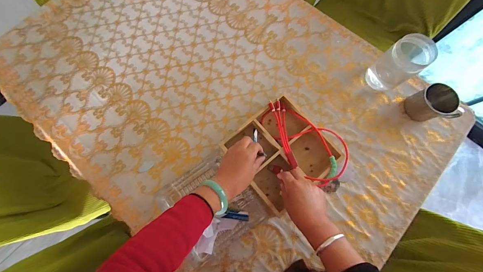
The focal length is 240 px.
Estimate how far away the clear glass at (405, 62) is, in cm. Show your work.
Edges: (370, 87), (431, 39)
Real size ≈ 18.2 cm
Size in the image = √((431 − 370)² + (87 − 39)²) = 78 px
Depth = focal length × real size ÷ size in the image = 240 × 18.2 ÷ 78 = 56.0 cm
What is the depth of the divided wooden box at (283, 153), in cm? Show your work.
Edges: (268, 103), (334, 187)
Real size ≈ 24.4 cm
Size in the image = √((334 − 268)² + (187 − 103)²) = 107 px
Depth = focal length × real size ÷ size in the image = 240 × 24.4 ÷ 107 = 54.7 cm
